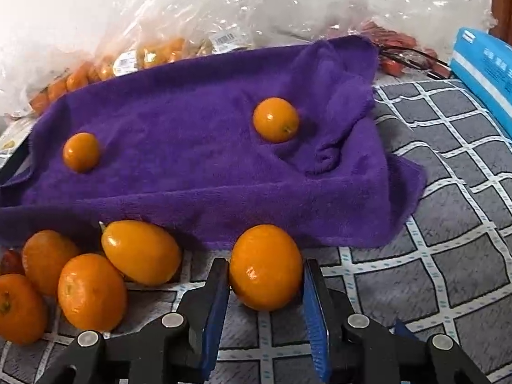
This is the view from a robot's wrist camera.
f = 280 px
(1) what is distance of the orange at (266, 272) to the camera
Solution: I'd say 10 cm.
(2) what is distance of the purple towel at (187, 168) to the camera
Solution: I'd say 19 cm.
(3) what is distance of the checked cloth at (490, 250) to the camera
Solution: I'd say 11 cm.
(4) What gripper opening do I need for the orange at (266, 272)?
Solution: Approximately 3 cm.
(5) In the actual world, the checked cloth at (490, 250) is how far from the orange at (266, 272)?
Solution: My estimate is 12 cm.
